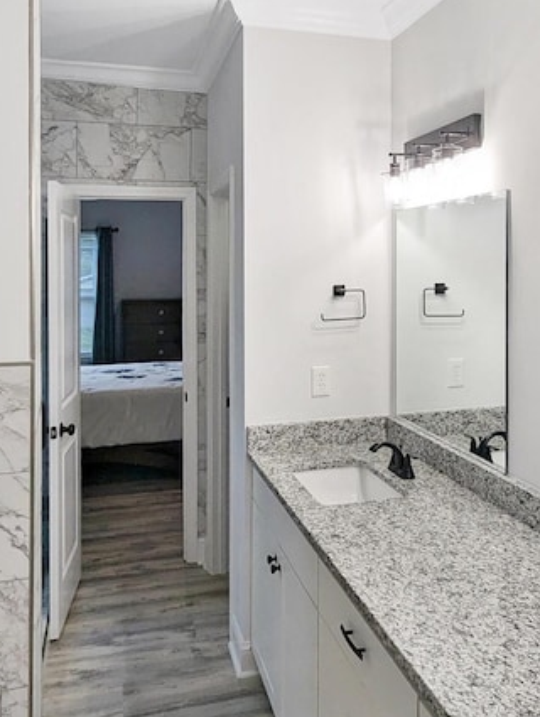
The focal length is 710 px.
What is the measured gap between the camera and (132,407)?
6022mm

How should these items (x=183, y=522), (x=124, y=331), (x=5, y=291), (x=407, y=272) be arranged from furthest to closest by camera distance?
(x=124, y=331) > (x=183, y=522) > (x=407, y=272) > (x=5, y=291)

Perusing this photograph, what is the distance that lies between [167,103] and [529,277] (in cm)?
240

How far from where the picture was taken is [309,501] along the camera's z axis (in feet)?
7.13

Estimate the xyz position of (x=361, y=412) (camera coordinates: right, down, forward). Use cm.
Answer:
(38, 23, 292)

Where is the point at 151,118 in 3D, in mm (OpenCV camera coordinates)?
(-597, -1215, 3728)

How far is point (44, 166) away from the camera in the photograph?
11.8ft

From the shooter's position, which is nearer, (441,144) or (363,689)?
(363,689)

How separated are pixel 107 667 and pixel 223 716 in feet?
2.04

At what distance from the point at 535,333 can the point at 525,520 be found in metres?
0.53

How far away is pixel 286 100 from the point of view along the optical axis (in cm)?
277

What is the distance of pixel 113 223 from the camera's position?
28.2ft

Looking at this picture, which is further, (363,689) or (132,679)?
(132,679)

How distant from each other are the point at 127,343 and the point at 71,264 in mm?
4966

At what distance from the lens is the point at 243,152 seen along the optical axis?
2757 mm

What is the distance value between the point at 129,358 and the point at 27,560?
22.0 feet

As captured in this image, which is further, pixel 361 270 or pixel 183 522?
pixel 183 522

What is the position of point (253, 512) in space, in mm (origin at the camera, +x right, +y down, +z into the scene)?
(-57, 595, 2735)

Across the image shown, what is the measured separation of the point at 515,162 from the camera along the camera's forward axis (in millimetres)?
2072

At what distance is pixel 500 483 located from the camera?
2.09 m

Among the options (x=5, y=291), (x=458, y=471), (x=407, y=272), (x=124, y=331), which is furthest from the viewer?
(x=124, y=331)

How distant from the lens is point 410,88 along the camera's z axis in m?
2.72

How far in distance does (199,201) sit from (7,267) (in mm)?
1940
